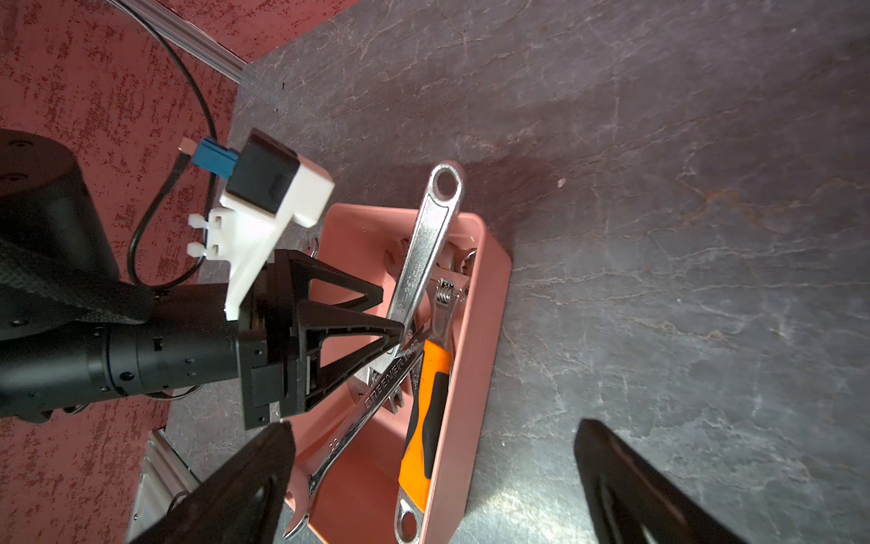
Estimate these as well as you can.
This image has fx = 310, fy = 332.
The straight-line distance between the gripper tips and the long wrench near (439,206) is 0.117 metres.
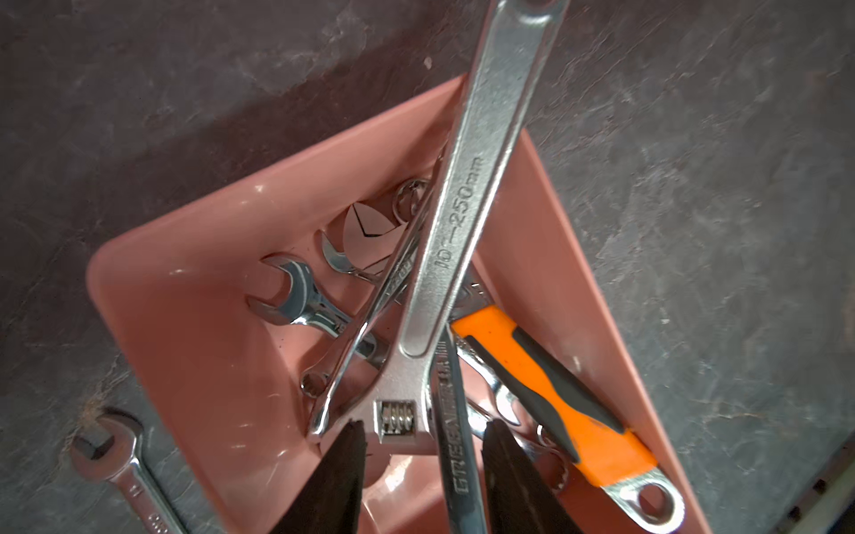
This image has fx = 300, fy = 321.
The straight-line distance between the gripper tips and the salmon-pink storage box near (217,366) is 0.093 metres.
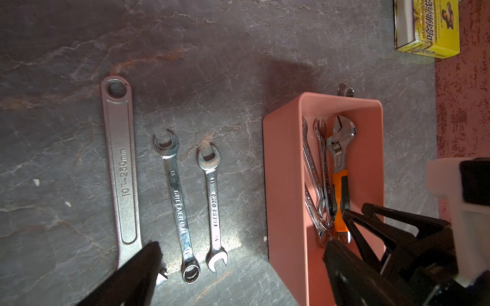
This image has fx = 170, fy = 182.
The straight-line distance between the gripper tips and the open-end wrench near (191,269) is 0.154 metres.
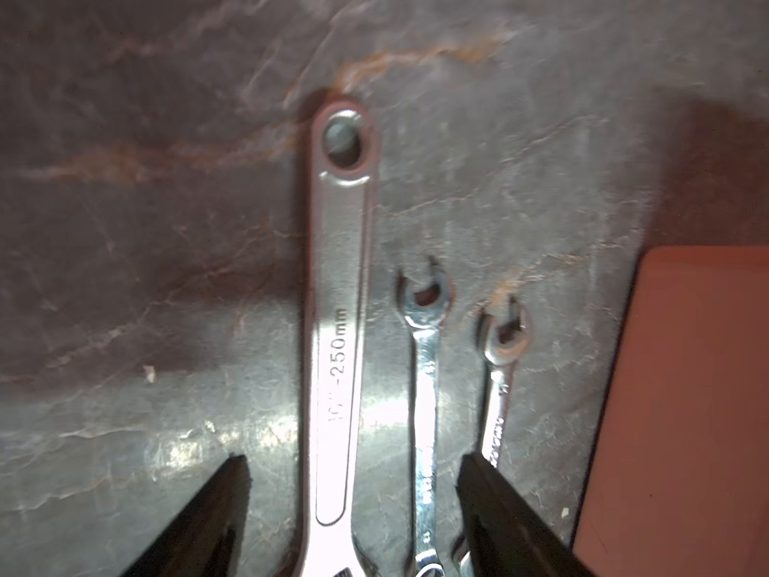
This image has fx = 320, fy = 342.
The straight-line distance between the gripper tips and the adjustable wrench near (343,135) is 0.106 metres.
